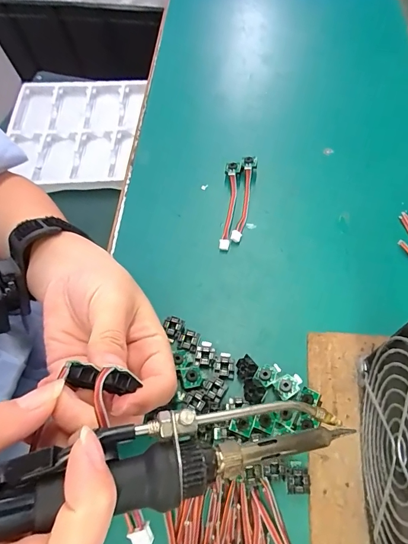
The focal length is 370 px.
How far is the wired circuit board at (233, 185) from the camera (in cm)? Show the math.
Opposite edges: (233, 162), (222, 251)
Real size: about 7.9 cm
Apparent size = sqrt((233 - 222)^2 + (251 - 162)^2) = 90 px
Distance = focal length * real size / apparent size = 370 * 7.9 / 90 = 32.5 cm
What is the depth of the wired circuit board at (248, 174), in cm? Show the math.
Opposite edges: (250, 156), (237, 244)
Real size: about 7.8 cm
Apparent size = sqrt((250 - 237)^2 + (244 - 156)^2) = 89 px
Distance = focal length * real size / apparent size = 370 * 7.8 / 89 = 32.4 cm
